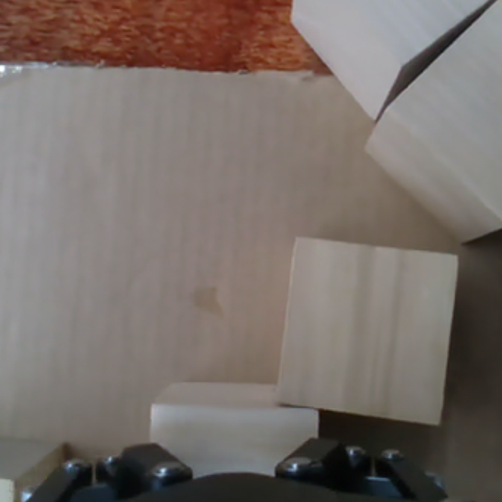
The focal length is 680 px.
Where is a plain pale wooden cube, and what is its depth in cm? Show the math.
Location: (222, 425)
Edge pixels: (150, 429), (317, 429)
Size in pixels = 317 - 150 = 167 px
Physical size: about 5.8 cm
Depth = focal length * physical size / size in pixels = 680 * 5.8 / 167 = 23.6 cm
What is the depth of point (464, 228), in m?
0.282
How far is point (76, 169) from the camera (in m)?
0.314
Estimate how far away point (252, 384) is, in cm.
30.4
